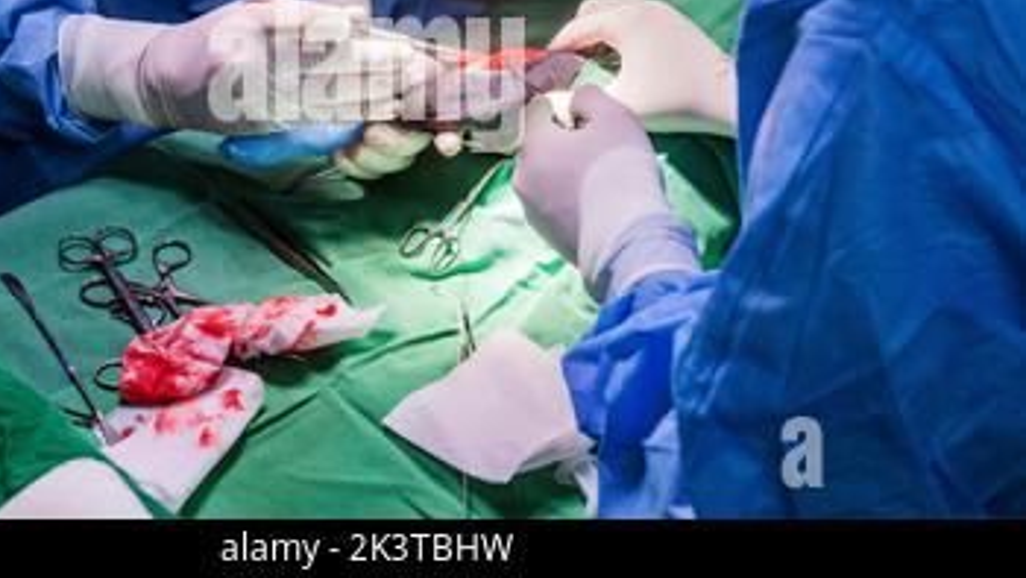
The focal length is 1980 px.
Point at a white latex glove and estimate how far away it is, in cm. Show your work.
Pixel: (227, 57)
Endpoints: (60, 68), (414, 57)
Apparent size = √((414 − 60)² + (68 − 57)²) = 354 px
Real size ≈ 24.5 cm
Depth = focal length × real size / apparent size = 1980 × 24.5 / 354 = 137.0 cm
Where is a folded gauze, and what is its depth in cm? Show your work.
Pixel: (496, 412)
Endpoints: (385, 423), (570, 406)
Apparent size = √((570 − 385)² + (423 − 406)²) = 186 px
Real size ≈ 10.8 cm
Depth = focal length × real size / apparent size = 1980 × 10.8 / 186 = 115.0 cm
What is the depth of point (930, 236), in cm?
90.2
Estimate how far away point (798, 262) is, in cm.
90.3
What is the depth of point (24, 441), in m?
1.04
